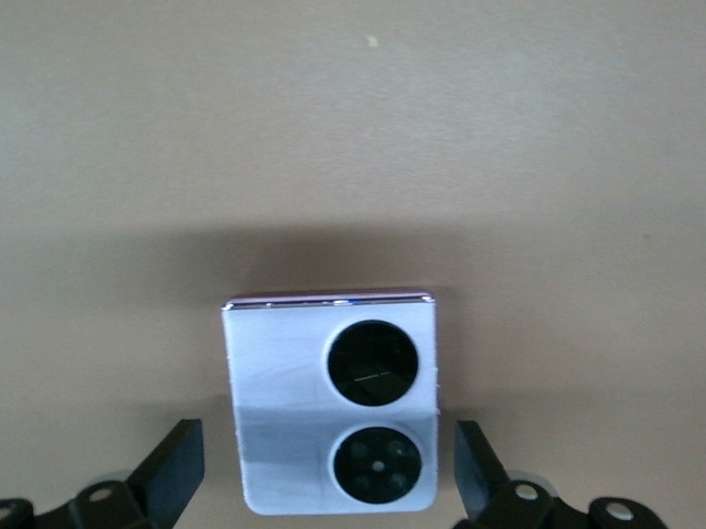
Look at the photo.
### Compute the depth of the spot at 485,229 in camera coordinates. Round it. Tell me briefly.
It's roughly 0.15 metres from the lens.

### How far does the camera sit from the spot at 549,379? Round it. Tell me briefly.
About 0.16 metres from the camera.

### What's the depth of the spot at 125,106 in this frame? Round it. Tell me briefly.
0.14 metres from the camera.

